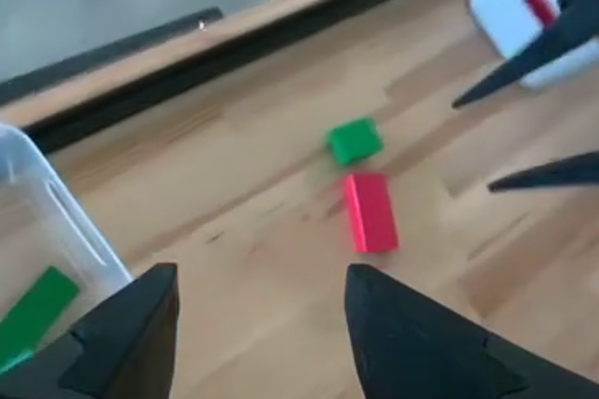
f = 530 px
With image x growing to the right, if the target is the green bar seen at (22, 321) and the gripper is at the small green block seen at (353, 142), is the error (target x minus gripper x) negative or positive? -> negative
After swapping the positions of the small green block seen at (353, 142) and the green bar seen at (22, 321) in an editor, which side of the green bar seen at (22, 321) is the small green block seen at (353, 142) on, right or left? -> left
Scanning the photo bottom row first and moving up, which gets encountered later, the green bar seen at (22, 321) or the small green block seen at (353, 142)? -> the small green block
